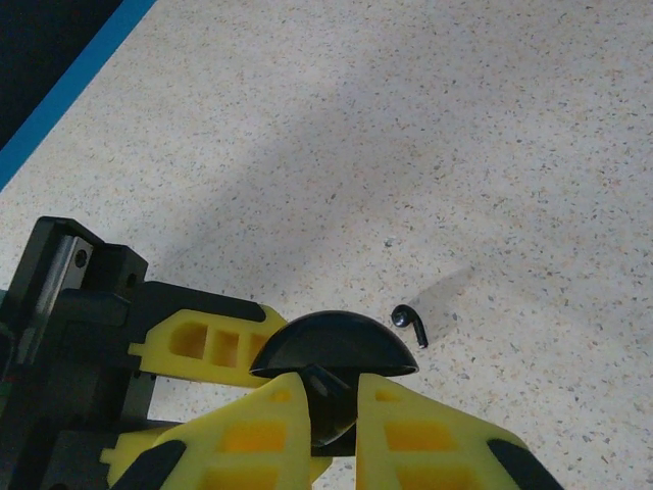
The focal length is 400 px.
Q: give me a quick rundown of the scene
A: Yellow and black gripper fingers come in from the bottom, and a second yellow and black gripper reaches in from the left. A rounded glossy black object is between the fingers, and a small black stemmed item lies nearby. The surface is pale and speckled, with a blue edge at the top left.
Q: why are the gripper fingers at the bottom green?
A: They aren't green, they're yellow with black parts.
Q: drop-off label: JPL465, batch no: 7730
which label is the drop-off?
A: JPL465
Q: For this image, determine the depth of the black earbud located at [401, 316]. Use a full sentence.
A: Along the camera's viewing axis, the black earbud located at [401, 316] is 10.6 inches out.
